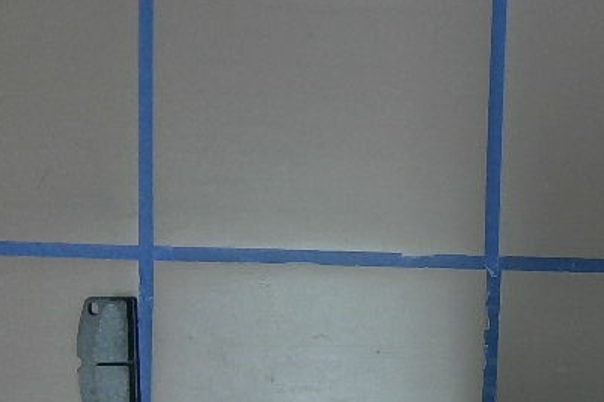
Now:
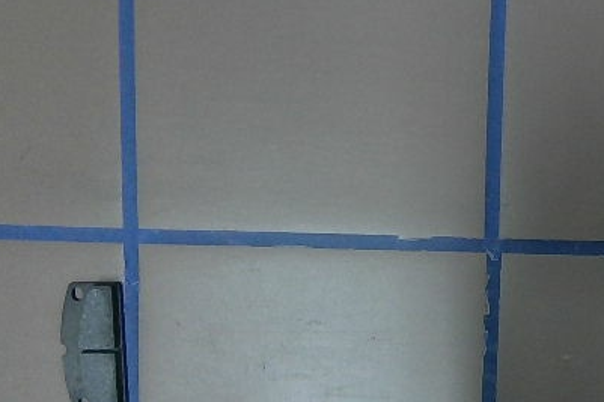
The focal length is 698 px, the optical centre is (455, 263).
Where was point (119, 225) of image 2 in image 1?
[135, 242]
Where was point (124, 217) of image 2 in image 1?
[140, 235]
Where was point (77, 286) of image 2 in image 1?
[94, 301]
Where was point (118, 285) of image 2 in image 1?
[132, 300]
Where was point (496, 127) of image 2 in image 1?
[496, 150]
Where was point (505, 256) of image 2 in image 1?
[504, 273]
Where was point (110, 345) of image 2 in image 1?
[124, 358]
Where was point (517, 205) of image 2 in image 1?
[516, 224]
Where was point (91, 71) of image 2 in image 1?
[110, 96]
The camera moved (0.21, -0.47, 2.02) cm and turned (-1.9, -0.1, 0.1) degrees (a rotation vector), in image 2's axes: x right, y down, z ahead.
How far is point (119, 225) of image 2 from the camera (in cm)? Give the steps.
Match in image 1: (135, 242)
Lens distortion: small
Corrected for the turn = (135, 242) rotated by (1.9, 0.1, -0.1) degrees = (136, 219)
Parallax in x = 136 - 119 = 17 px
Pixels from centre = 136 - 455 = -319 px
Depth = (focal length * move right - pixels from centre * move ahead) / parallax = (698 * 0.21 - (-319) * 2.02) / 17 = (146.58 - (-644.38)) / 17 = 790.96 / 17 = 46.5 cm
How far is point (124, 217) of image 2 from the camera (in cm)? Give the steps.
Match in image 1: (140, 235)
Lens distortion: small
Corrected for the turn = (140, 235) rotated by (1.9, 0.1, -0.1) degrees = (141, 212)
Parallax in x = 141 - 124 = 17 px
Pixels from centre = 141 - 455 = -314 px
Depth = (focal length * move right - pixels from centre * move ahead) / parallax = (698 * 0.21 - (-314) * 2.02) / 17 = (146.58 - (-634.28)) / 17 = 780.86 / 17 = 45.9 cm
